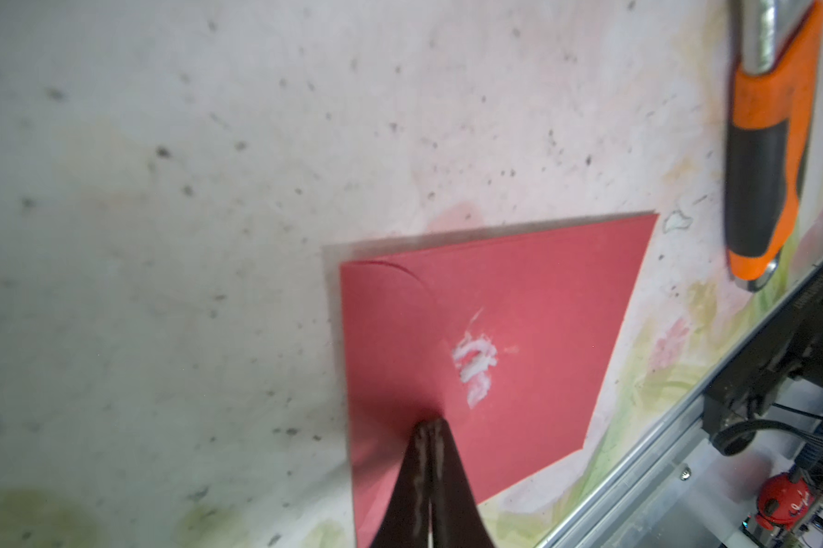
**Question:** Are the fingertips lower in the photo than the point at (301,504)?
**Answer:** No.

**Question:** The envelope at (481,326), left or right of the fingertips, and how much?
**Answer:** 15 mm right to line up with the envelope at (481,326).

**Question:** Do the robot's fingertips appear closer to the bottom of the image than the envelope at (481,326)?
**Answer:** Yes.

